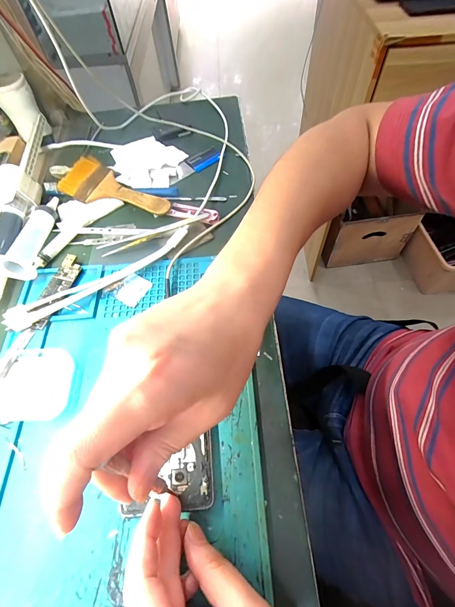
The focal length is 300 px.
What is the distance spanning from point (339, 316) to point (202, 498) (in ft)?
1.42

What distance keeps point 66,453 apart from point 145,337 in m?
0.06

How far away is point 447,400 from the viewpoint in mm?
284

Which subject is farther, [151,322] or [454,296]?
[454,296]

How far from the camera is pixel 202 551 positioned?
0.19 meters

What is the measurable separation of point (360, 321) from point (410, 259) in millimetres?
808

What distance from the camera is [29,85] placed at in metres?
0.45

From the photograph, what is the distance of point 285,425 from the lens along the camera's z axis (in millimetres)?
253

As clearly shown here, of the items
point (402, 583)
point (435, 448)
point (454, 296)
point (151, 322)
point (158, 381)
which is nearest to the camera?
point (158, 381)

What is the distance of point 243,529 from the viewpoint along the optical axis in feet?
0.72

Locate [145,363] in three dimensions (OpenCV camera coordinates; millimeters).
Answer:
(-36, 27, 132)

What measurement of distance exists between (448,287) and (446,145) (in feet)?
3.63

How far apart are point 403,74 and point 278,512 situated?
78.2cm

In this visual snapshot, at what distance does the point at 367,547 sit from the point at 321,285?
97.0 centimetres

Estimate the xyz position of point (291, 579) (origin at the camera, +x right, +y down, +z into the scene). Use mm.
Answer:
(44, 187, 203)

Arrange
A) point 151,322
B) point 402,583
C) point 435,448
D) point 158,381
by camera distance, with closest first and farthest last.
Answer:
point 158,381 < point 151,322 < point 435,448 < point 402,583

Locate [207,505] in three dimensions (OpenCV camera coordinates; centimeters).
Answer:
(-1.5, 15.0, 22.2)

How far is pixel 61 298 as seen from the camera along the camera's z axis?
32.2cm

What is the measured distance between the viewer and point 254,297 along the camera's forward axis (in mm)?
178

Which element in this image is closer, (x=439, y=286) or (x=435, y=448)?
(x=435, y=448)

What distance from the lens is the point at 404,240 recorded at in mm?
1132

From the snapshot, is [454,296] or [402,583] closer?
[402,583]

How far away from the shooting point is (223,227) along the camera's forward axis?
36.8 centimetres
